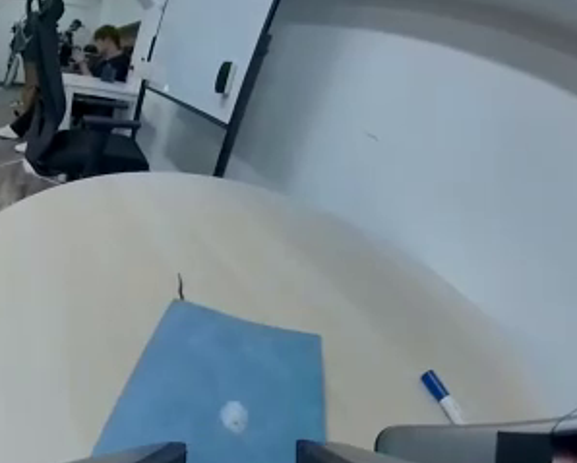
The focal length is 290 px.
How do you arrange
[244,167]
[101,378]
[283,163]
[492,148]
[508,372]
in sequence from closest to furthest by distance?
[101,378], [508,372], [492,148], [283,163], [244,167]

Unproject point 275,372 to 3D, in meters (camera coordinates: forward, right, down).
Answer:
(0.237, -0.009, 0.124)

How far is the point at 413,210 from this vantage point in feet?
2.96

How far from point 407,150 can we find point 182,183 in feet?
2.29

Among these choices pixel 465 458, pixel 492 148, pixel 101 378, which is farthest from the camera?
pixel 492 148

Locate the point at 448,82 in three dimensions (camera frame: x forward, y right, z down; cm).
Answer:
(84.8, 48.6, -46.8)

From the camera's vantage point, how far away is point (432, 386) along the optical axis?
12.09 inches

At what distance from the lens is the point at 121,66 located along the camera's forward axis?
2339 mm

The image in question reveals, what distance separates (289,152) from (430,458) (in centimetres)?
127.5

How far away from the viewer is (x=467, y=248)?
0.78 meters

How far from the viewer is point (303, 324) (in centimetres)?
32.6

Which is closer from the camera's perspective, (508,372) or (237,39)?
(508,372)

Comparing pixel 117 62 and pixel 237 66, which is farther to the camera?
pixel 117 62

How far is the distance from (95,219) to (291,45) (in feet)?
4.33

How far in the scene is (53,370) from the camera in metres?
0.15

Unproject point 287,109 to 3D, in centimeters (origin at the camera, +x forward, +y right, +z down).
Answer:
(131.5, 0.3, -54.5)

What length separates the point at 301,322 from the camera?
32.7cm

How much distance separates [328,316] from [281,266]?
0.362ft

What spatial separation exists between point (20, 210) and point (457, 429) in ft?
1.58

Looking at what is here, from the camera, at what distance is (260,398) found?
0.674 feet

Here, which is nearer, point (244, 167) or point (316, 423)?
point (316, 423)

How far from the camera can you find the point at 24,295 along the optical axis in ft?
0.64

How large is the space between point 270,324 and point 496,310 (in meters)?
0.71
